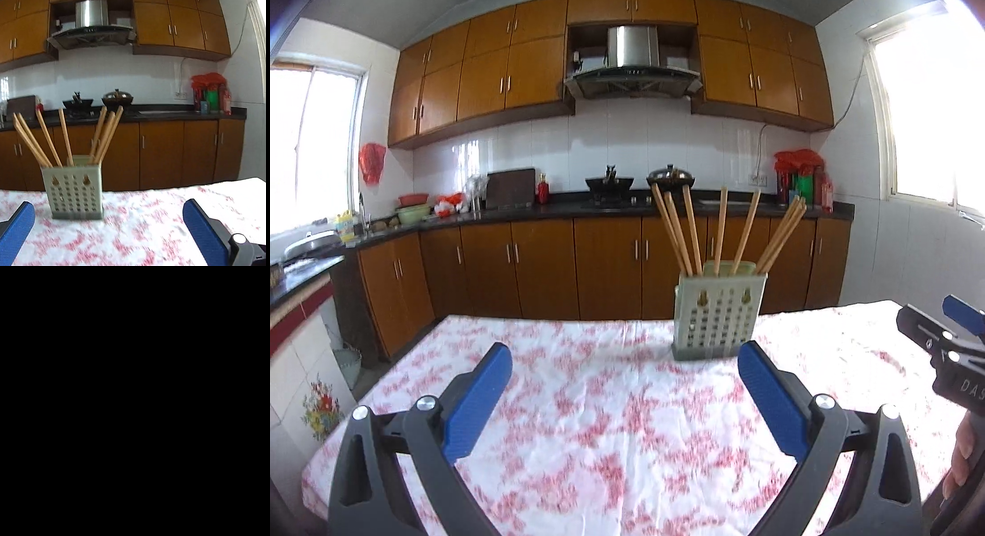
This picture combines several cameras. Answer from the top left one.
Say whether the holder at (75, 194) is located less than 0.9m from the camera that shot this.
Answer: Yes
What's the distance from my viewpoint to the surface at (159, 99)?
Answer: 2.090m
